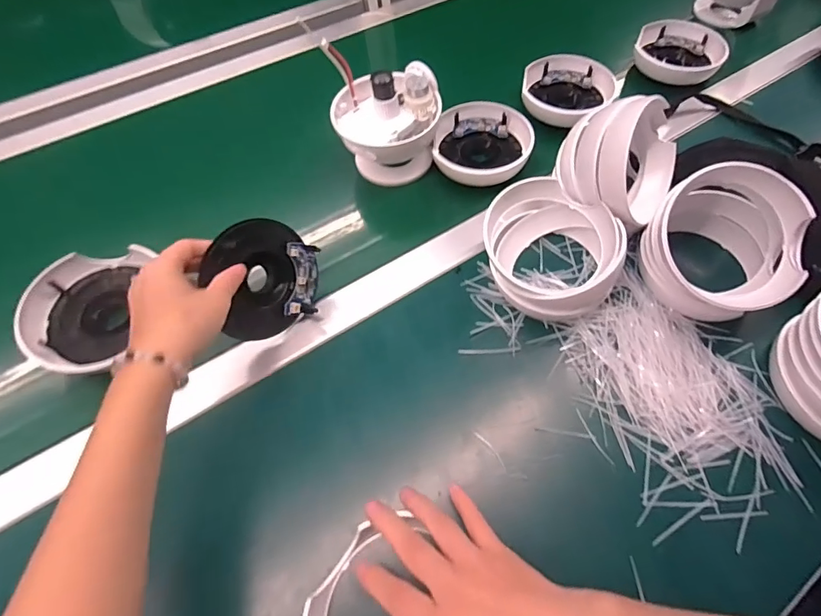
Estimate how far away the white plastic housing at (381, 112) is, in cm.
51.3
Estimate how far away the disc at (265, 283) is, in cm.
39.6
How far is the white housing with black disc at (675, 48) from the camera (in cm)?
62.0
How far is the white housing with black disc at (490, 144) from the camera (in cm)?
52.8
